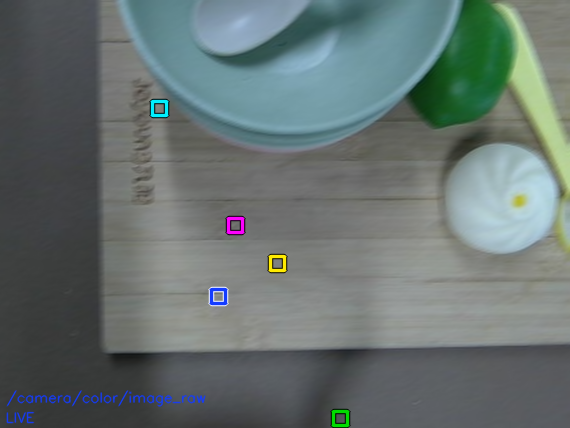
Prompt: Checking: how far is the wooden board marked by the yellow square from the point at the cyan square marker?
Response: 10.9 cm

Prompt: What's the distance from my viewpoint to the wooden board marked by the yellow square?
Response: 33.0 cm

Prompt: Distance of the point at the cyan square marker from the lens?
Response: 32.1 cm

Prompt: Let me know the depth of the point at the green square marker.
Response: 35.3 cm

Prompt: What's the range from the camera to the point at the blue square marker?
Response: 32.9 cm

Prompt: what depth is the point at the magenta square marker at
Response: 32.7 cm

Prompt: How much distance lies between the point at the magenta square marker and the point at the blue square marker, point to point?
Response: 4.1 cm

